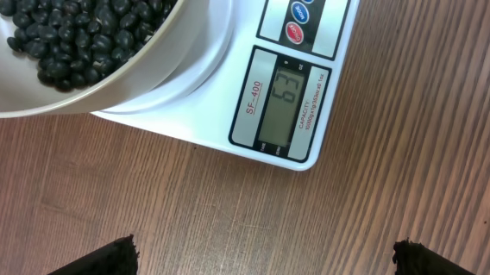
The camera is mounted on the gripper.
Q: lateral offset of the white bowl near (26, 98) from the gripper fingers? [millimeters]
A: 131 millimeters left
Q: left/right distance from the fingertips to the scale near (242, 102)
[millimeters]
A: 20 millimeters left
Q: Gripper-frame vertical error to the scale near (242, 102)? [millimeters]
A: 22 millimeters up
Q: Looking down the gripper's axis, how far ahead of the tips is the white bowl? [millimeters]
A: 74 millimeters
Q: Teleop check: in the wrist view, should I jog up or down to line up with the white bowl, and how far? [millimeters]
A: 35 millimeters up
